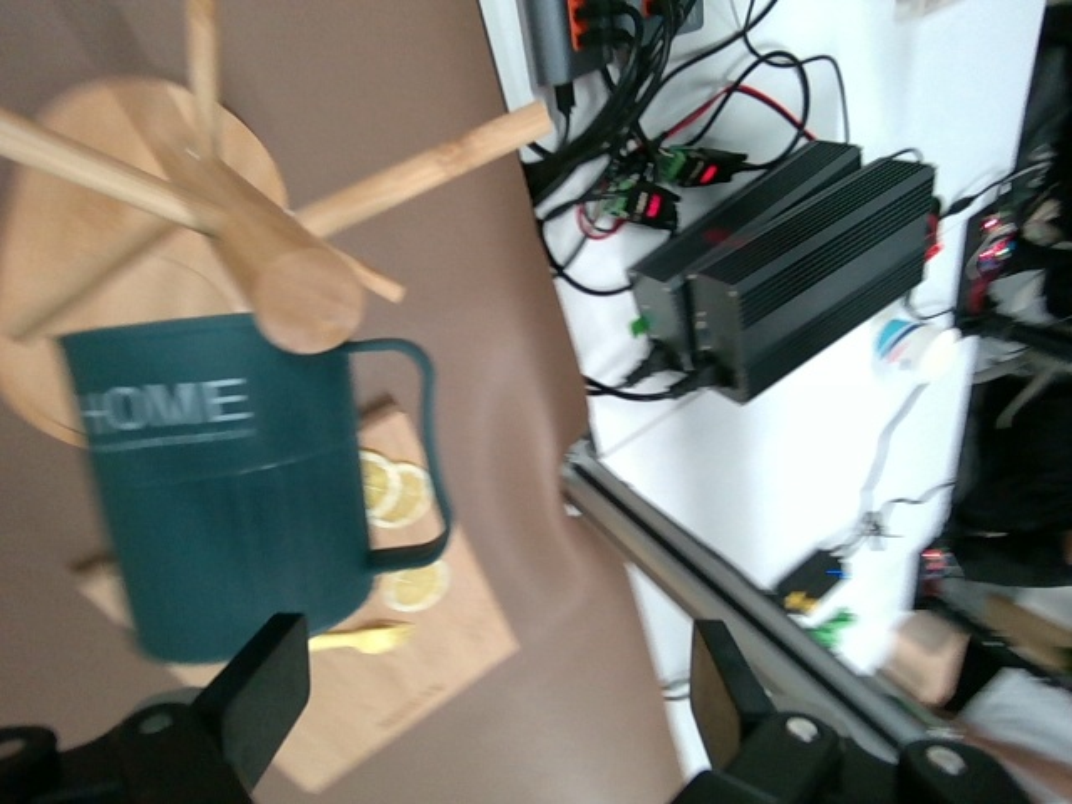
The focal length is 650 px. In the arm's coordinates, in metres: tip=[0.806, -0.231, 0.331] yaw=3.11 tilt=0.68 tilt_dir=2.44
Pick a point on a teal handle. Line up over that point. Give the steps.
Teal handle: pixel (389, 560)
Where the gripper would land: (250, 309)
Offset right in the image ≈ -0.005 m (measured in the arm's xy plane; from this camera angle, the point appears right of the landing spot)
Offset up in the image ≈ -0.017 m
Image right, in the arm's axes = (cos(yaw), sin(yaw)) = (cos(3.11), sin(3.11)) = (-1.000, 0.032)
Image up, in the arm's axes = (-sin(yaw), cos(yaw)) = (-0.032, -1.000)
Move = offset right * image right + offset up * image up = -0.005 * (-1.000, 0.032) + (-0.017) * (-0.032, -1.000) = (0.006, 0.017) m
Goal = tip + move = (0.806, -0.231) + (0.006, 0.017) = (0.812, -0.214) m
Length of the move = sqrt(0.006^2 + 0.017^2) = 0.018 m
Lined up before moving (within 0.02 m)? 0.018 < 0.02, so yes
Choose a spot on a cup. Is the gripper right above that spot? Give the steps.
Cup: pixel (225, 464)
Where the gripper would land: (250, 309)
Offset right in the image ≈ -0.046 m
Offset up in the image ≈ 0.040 m (measured in the arm's xy plane; from this camera angle, the point appears below the landing spot)
Image right, in the arm's axes = (cos(yaw), sin(yaw)) = (cos(3.11), sin(3.11)) = (-1.000, 0.032)
Image up, in the arm's axes = (-sin(yaw), cos(yaw)) = (-0.032, -1.000)
Move = offset right * image right + offset up * image up = -0.046 * (-1.000, 0.032) + 0.040 * (-0.032, -1.000) = (0.045, -0.041) m
Goal = tip + move = (0.806, -0.231) + (0.045, -0.041) = (0.851, -0.272) m
Length of the move = sqrt(0.045^2 + (-0.041)^2) = 0.061 m
Lined up (within 0.02 m)? 0.061 >= 0.02, so no
